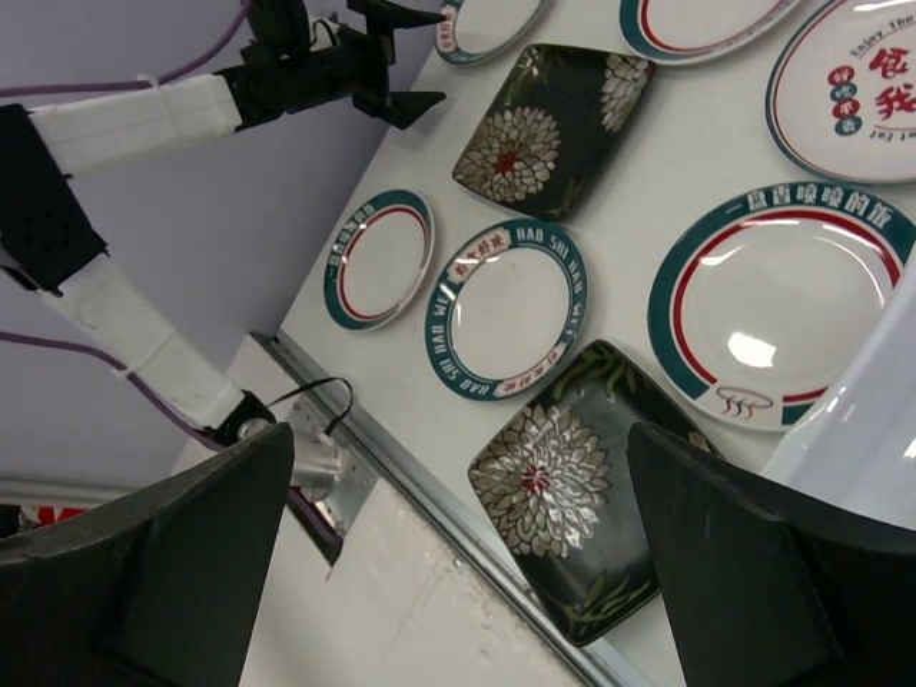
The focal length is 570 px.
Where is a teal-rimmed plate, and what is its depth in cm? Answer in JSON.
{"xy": [379, 256], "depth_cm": 75.2}
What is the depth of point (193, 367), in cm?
52.4
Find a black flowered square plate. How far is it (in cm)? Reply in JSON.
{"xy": [558, 115], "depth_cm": 62.8}
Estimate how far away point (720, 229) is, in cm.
47.8
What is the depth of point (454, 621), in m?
0.533
